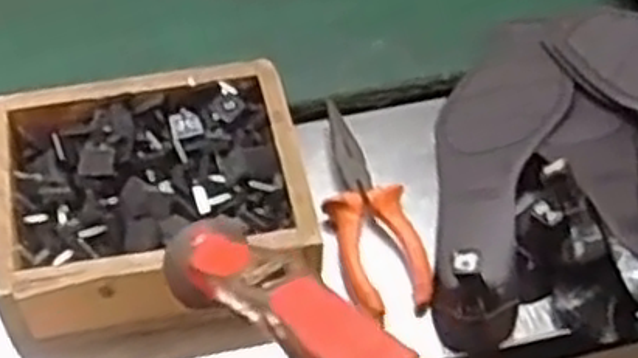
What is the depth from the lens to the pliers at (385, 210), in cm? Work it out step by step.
Edge pixels: (327, 102), (385, 310)
Real span across the view ≈ 13.6 cm
Span in pixels = √((385 - 327)² + (310 - 102)²) = 216 px
Focal length ≈ 1000 px
Depth = focal length · real span / span in pixels = 1000 · 13.6 / 216 = 63.0 cm
